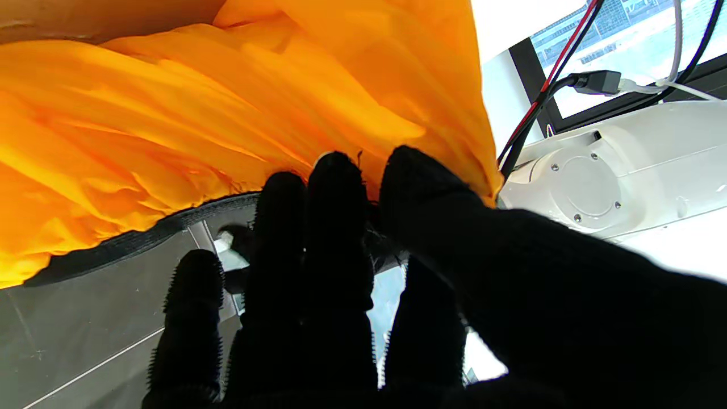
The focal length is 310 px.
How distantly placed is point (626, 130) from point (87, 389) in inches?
27.23

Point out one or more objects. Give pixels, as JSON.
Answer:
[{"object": "orange rain cover", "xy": [199, 114]}]

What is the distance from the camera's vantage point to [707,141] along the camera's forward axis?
0.763ft

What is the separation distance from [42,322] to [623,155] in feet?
2.26

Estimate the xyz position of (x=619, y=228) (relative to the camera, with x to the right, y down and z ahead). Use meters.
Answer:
(0.224, 0.020, 0.258)

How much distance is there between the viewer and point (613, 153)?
0.856 ft

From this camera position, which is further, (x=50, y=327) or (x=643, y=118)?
(x=50, y=327)

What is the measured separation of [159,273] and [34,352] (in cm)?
17.1

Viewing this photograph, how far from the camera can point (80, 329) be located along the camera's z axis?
1.412 ft

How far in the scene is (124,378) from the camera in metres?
0.45

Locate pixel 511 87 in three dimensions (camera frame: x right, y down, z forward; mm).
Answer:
(503, -370, 981)

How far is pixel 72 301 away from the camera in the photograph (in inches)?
17.07

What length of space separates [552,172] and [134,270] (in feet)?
1.93

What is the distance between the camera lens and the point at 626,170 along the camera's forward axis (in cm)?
25.7

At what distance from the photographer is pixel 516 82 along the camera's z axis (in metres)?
0.98

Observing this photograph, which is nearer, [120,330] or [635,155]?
[635,155]

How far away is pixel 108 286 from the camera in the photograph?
46.7 cm

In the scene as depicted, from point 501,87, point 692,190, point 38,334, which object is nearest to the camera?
point 692,190
